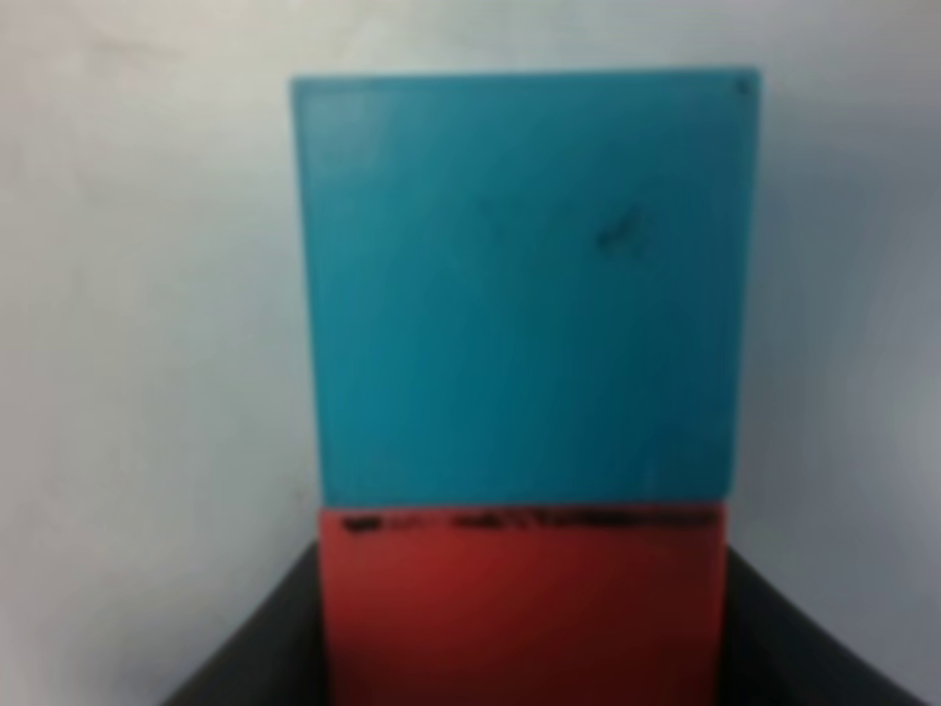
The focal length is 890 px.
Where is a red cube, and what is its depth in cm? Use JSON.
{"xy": [524, 609], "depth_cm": 9.5}
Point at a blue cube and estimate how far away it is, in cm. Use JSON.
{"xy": [527, 289], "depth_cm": 8.5}
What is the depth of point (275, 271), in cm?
12.5
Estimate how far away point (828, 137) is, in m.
0.121
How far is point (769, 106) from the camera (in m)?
0.120
